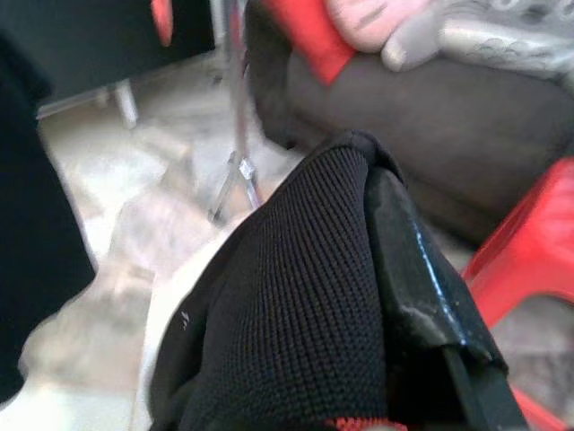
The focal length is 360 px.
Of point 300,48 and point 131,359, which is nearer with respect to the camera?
point 131,359

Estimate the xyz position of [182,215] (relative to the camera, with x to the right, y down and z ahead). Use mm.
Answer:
(-325, 20, 1106)

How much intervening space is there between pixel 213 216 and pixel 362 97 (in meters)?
0.551

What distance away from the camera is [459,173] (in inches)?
33.28

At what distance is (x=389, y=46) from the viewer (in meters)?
0.852

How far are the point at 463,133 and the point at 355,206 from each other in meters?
0.849

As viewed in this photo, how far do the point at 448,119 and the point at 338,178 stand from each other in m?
0.848

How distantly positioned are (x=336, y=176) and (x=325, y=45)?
0.924 meters

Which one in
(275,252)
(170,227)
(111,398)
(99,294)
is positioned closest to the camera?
(275,252)

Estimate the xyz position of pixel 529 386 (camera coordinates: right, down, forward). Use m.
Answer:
(0.518, 0.382, 0.779)

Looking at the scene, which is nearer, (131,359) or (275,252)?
(275,252)

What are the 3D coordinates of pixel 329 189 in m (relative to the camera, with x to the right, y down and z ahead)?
(0.008, -0.004, 0.068)

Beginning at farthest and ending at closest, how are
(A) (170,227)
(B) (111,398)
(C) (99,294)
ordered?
(A) (170,227)
(C) (99,294)
(B) (111,398)

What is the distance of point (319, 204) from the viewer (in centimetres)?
6.6

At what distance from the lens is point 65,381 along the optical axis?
76.5cm

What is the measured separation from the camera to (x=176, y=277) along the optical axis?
0.945 m

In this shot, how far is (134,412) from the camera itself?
72.6 centimetres

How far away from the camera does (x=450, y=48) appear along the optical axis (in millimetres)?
852

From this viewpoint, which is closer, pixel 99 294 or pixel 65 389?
pixel 65 389

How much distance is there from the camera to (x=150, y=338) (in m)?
0.828

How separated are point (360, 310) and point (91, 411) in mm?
877

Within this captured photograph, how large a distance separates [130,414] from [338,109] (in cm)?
86.0

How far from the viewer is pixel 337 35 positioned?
2.904 ft
